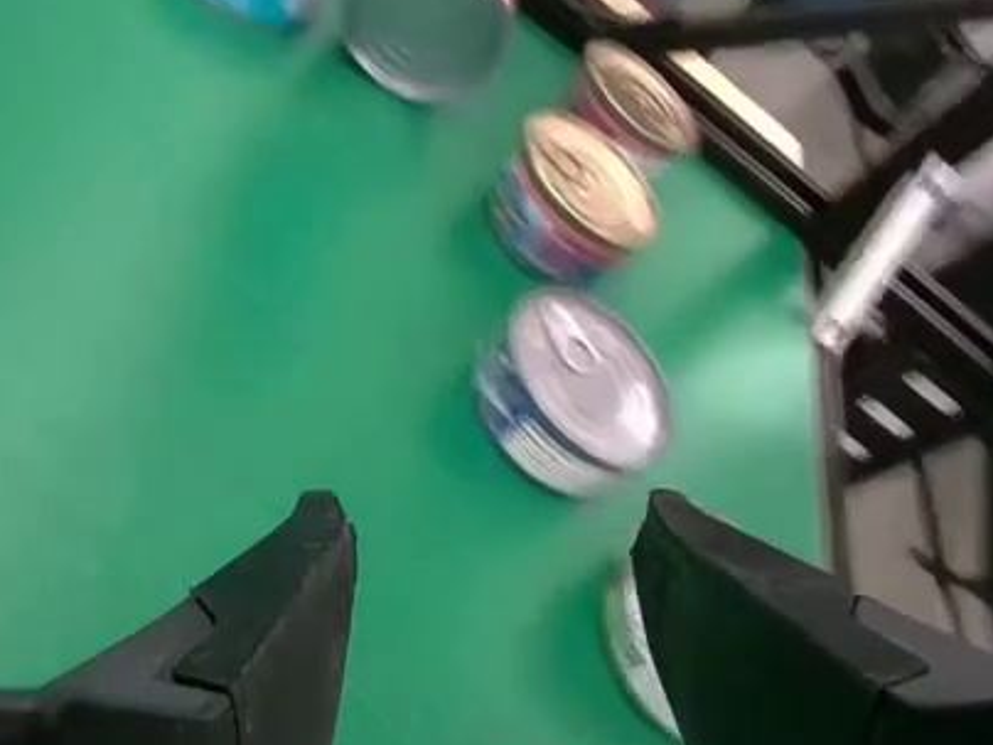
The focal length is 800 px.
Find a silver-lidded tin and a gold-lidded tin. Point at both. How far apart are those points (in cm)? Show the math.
Silver-lidded tin: pixel (632, 679), depth ≈ 29.8 cm
Gold-lidded tin: pixel (632, 104), depth ≈ 47.4 cm
Offset across the image ≈ 28.5 cm
Depth offset = 47.4 - 29.8 = 17.6 cm
Total distance = sqrt(offset across the image^2 + depth offset^2) = sqrt(28.5^2 + 17.6^2) = 33.5 cm
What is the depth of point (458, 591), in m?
0.288
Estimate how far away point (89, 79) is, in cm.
31.8
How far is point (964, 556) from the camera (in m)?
2.218
